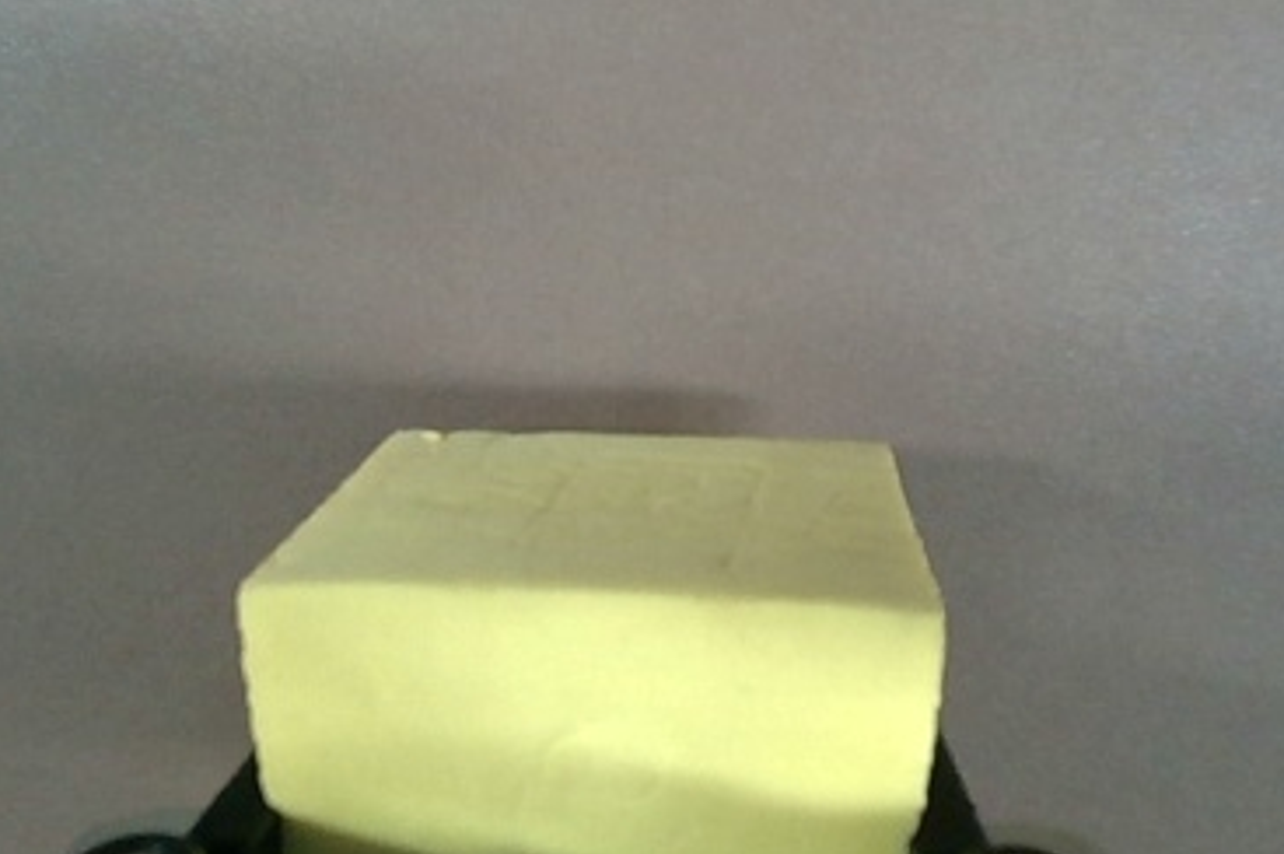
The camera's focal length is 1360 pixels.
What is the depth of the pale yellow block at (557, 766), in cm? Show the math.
Physical size ~ 5.9 cm
Opposite edges: (264, 766), (925, 766)
Apparent size = 925 - 264 = 661 px
Depth = focal length * physical size / apparent size = 1360 * 5.9 / 661 = 12.1 cm
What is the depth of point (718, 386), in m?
0.211
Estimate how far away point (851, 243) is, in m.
0.210
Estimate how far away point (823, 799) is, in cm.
11.8
